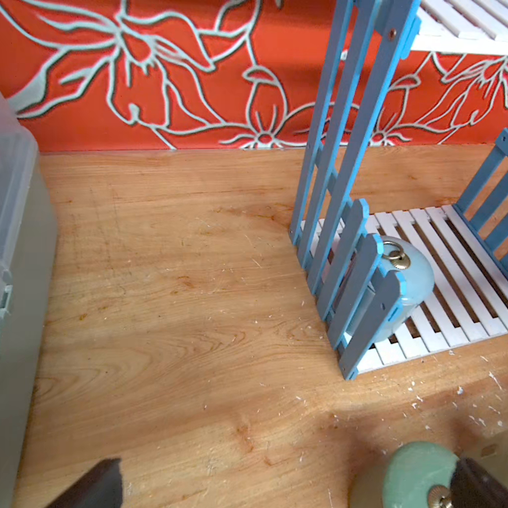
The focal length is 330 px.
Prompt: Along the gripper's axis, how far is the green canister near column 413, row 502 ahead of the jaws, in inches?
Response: 3.1

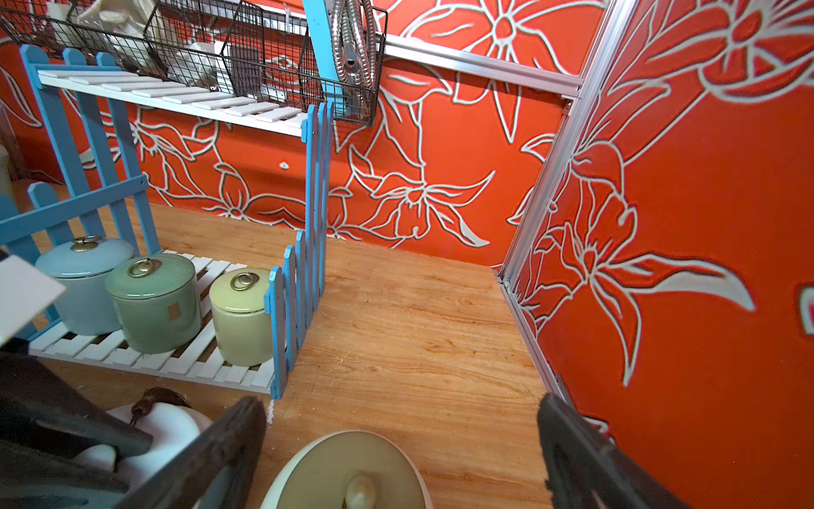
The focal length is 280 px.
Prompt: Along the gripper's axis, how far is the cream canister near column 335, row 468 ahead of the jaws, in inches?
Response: 2.0

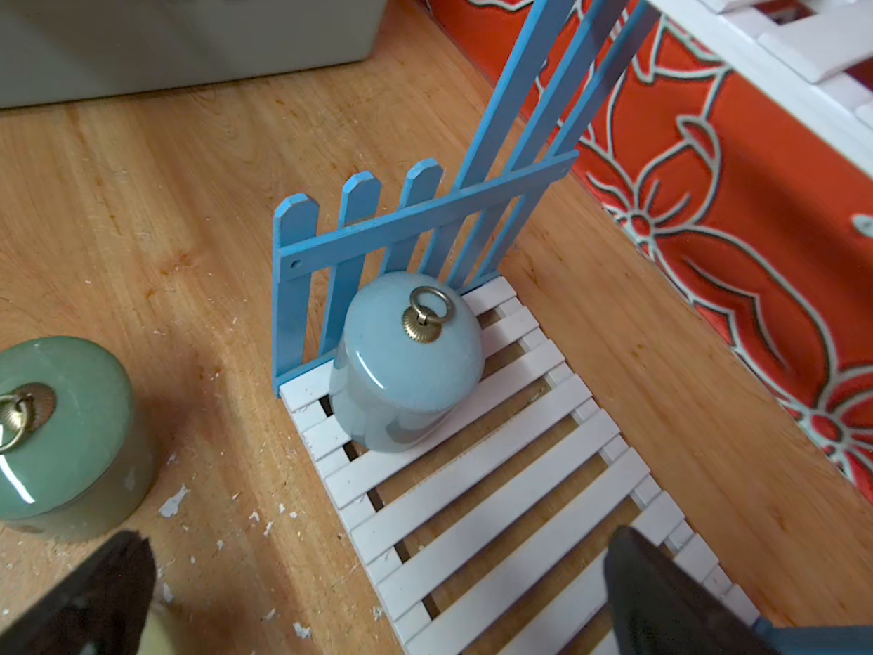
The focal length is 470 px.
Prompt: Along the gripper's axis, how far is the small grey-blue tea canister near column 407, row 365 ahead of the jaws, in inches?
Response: 5.6

